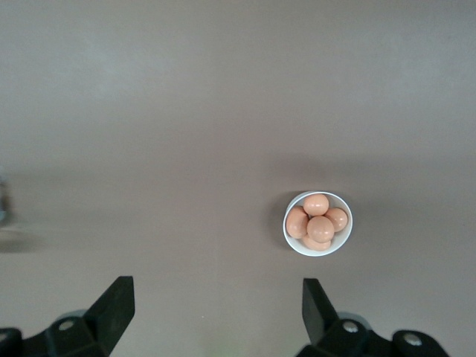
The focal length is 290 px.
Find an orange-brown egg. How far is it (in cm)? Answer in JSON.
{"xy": [320, 226], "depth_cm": 45.8}
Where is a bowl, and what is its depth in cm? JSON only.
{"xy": [341, 237], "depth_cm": 49.9}
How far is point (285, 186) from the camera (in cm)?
52.0
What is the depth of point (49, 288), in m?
0.564
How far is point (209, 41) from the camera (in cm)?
45.6
